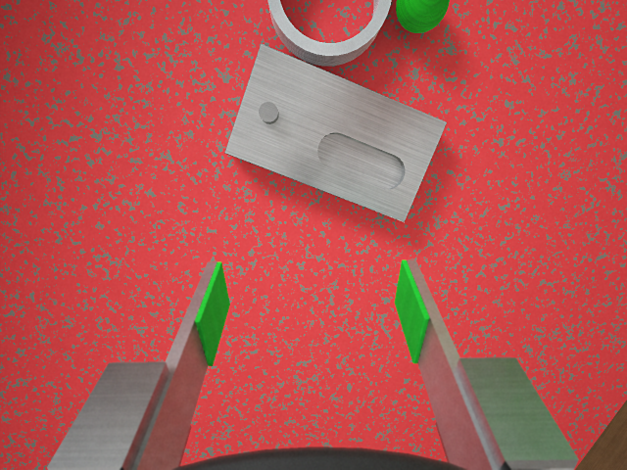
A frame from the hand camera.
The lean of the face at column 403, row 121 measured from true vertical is 90 deg.
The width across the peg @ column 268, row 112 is 0.6 inches.
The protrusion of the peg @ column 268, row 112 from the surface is 0.4 inches.
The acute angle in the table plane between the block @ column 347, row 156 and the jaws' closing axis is 21 deg.
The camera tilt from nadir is 10 deg.
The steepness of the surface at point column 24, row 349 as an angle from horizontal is 0 deg.
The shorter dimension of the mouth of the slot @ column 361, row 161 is 1.1 inches.
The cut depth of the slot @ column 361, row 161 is 0.3 inches.
